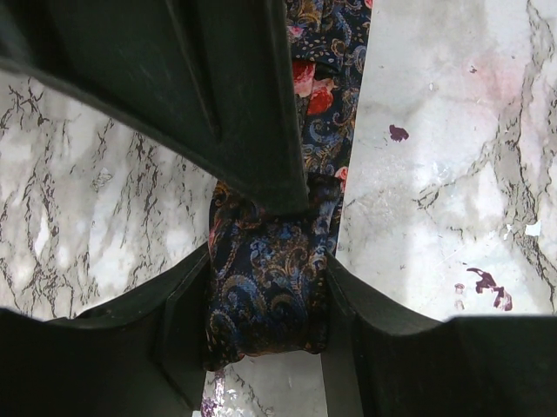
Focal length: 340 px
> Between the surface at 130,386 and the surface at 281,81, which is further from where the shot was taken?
surface at 281,81
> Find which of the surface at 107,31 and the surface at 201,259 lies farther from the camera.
surface at 201,259
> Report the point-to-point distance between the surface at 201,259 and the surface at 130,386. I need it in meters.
0.061
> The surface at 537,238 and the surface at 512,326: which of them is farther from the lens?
surface at 537,238
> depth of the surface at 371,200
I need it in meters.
0.158
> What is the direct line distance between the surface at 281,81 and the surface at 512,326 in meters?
0.074
